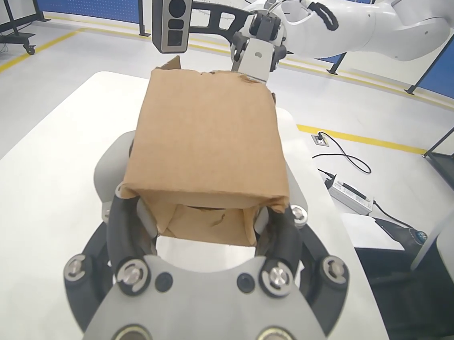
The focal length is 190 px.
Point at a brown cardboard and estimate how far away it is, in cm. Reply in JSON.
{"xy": [208, 148], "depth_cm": 8.8}
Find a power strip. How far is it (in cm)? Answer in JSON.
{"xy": [341, 191], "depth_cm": 111.6}
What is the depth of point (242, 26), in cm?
23.4
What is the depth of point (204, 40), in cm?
281.8
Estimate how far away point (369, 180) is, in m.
1.330
